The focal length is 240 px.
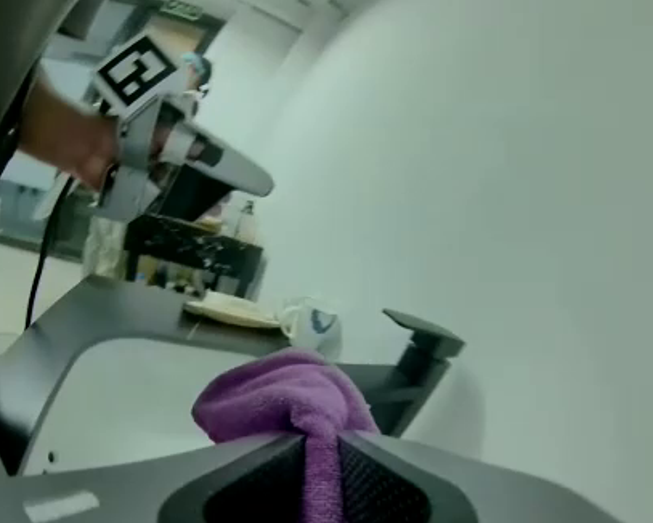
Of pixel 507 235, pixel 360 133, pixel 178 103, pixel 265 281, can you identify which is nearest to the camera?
pixel 178 103

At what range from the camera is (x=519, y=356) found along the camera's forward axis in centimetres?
20.2

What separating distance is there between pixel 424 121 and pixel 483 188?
0.23 m

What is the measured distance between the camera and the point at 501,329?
0.23 metres

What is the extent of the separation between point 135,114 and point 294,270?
566mm

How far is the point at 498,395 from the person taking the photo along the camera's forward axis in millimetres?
202

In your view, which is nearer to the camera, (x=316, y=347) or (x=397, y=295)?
(x=397, y=295)

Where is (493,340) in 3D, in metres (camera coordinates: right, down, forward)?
(0.190, 0.083, 0.232)

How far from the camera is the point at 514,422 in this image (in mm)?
176

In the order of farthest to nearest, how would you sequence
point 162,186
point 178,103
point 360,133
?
point 360,133
point 162,186
point 178,103

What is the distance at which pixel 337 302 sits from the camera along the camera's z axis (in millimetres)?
490

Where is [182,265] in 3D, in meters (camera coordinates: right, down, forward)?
(-0.521, 0.001, 0.805)

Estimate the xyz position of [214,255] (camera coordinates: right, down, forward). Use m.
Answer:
(-0.411, -0.029, 0.850)

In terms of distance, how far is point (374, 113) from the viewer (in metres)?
0.61

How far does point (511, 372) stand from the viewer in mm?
202

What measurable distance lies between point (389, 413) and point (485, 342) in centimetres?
13.9

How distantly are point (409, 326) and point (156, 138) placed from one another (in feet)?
0.89

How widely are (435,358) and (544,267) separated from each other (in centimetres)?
16.0

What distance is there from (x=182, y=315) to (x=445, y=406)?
44.2cm

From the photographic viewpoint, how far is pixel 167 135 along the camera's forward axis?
0.600 ft

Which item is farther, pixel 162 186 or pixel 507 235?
pixel 507 235

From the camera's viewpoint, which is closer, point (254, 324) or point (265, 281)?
point (254, 324)

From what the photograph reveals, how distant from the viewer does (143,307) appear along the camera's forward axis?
358mm
